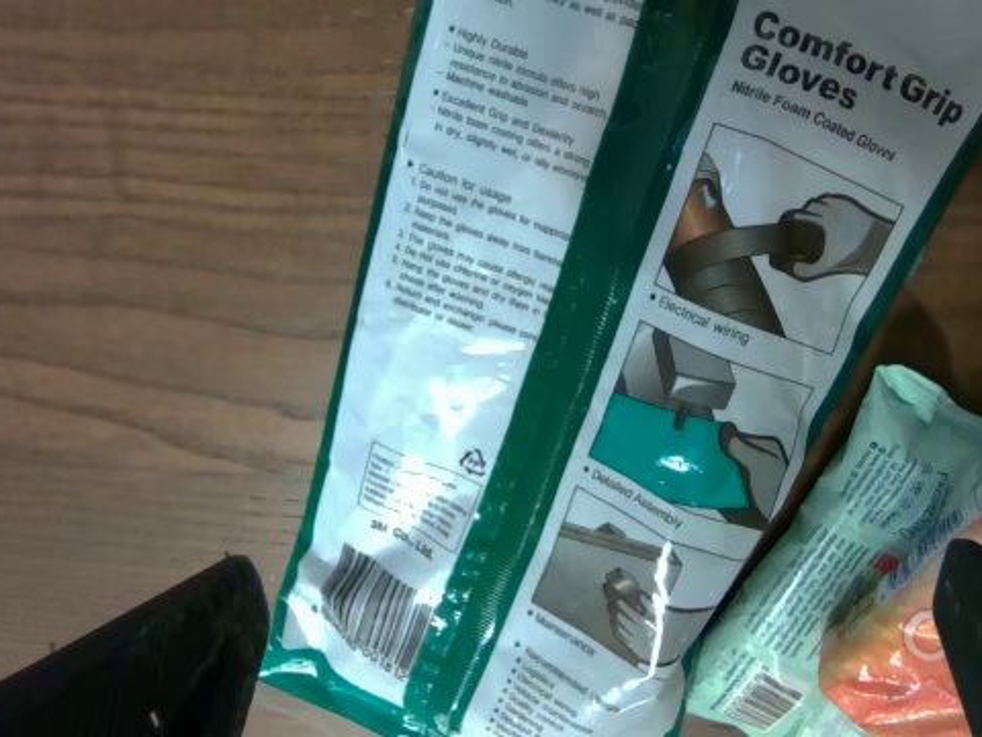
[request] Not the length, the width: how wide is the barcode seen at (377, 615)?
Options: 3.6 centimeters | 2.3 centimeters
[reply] 3.6 centimeters
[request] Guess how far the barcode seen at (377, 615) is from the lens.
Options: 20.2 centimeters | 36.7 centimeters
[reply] 20.2 centimeters
